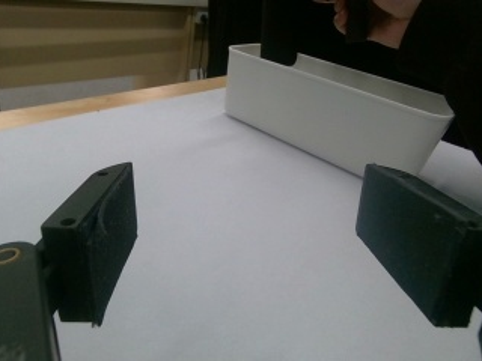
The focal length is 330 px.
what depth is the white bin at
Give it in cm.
It's roughly 35.2 cm from the lens.

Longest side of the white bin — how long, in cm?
It measures roughly 25.7 cm.

